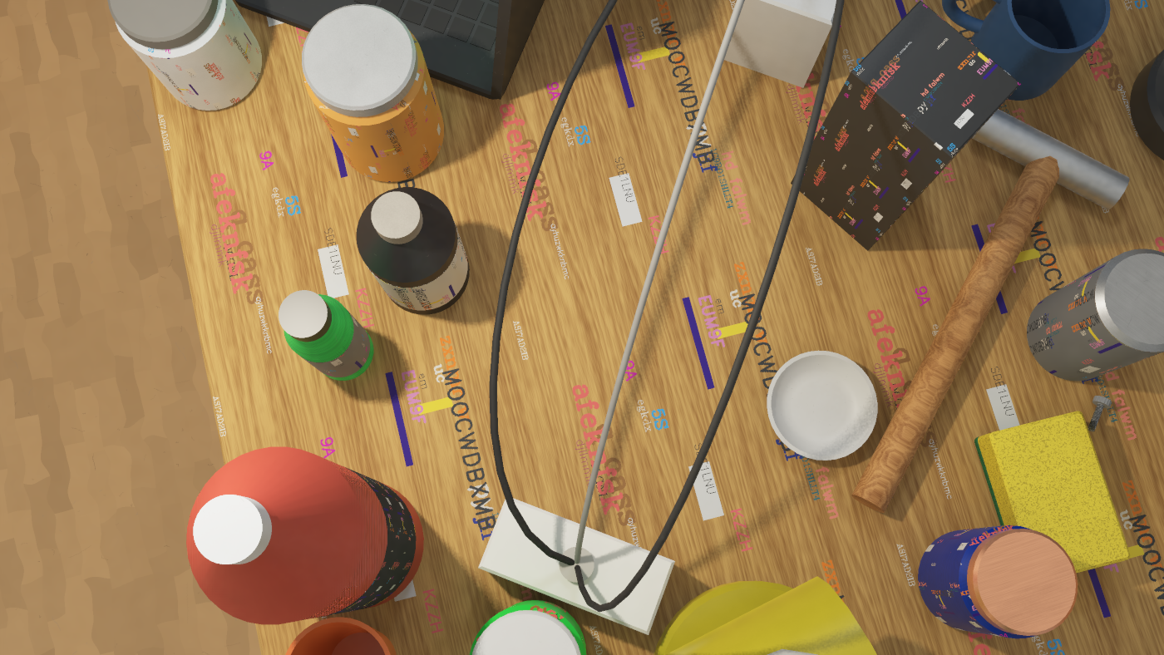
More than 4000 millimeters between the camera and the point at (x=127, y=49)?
Nope.
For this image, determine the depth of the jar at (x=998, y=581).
693 millimeters.
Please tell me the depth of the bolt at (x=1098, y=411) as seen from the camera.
821 millimeters.
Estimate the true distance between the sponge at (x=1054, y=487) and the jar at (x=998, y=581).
123 millimeters.
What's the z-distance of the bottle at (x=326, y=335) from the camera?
731 millimeters.
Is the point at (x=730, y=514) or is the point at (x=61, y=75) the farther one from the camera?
The point at (x=61, y=75).
